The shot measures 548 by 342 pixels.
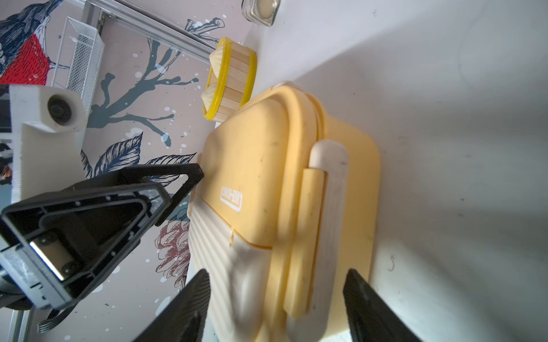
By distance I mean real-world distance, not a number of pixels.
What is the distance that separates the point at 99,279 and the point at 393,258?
0.186m

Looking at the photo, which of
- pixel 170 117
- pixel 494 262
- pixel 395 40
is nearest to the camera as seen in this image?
pixel 494 262

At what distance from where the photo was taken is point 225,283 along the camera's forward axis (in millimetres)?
107

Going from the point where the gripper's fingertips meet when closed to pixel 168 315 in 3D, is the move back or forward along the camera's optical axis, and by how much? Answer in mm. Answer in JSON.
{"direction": "back", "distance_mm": 29}

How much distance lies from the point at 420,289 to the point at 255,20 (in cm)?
41.0

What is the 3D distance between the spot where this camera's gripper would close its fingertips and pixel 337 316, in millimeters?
45

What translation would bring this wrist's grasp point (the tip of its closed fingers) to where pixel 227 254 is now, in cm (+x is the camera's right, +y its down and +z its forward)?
(-2.8, -0.5, 1.5)

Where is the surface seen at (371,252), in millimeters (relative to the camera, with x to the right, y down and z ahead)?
(63, 50, 124)

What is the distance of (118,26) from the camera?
554 millimetres

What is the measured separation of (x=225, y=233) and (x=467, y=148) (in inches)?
5.38

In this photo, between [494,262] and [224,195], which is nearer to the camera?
[494,262]

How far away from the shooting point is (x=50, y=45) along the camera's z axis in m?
0.494

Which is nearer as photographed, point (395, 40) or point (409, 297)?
point (409, 297)

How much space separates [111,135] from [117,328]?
0.564 m

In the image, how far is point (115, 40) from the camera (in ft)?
1.820

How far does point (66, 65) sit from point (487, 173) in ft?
2.675

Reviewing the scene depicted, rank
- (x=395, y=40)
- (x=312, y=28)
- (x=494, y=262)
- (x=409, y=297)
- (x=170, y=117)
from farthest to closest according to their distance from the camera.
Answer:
(x=170, y=117)
(x=312, y=28)
(x=395, y=40)
(x=409, y=297)
(x=494, y=262)

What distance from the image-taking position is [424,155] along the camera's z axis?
110 millimetres

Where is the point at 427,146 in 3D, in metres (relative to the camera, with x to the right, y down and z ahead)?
(0.087, -0.012, 0.110)

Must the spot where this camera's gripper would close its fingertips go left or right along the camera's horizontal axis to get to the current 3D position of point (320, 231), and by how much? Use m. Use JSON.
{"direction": "right", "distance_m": 0.019}

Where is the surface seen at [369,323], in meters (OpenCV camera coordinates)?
(0.034, 0.052, 0.068)

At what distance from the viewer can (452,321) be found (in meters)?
0.090

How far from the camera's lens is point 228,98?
0.375 metres

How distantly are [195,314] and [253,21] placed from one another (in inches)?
16.73

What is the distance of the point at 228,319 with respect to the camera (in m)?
0.096

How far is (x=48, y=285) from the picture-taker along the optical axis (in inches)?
4.55

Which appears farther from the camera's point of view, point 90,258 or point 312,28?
point 312,28
